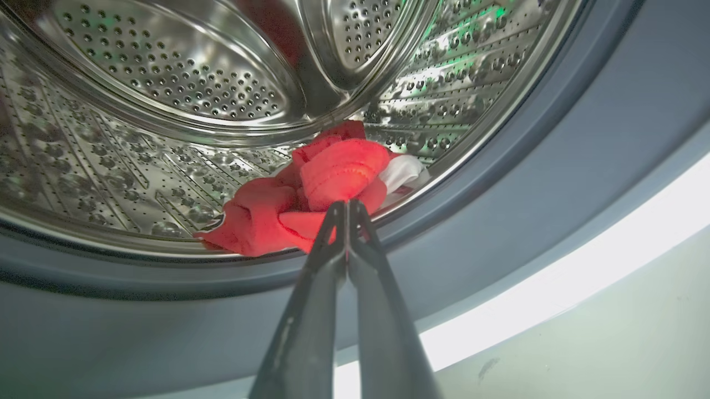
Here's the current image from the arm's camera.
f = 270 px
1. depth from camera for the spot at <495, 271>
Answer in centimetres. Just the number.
17.5
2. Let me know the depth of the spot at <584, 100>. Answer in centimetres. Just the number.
15.4
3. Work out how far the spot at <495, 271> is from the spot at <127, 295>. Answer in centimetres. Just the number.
21.0
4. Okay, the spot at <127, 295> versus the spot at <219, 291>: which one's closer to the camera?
spot at <127, 295>
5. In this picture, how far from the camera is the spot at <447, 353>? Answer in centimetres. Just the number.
23.5
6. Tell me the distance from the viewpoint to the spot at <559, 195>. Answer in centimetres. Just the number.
16.3
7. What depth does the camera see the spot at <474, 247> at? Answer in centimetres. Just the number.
18.9
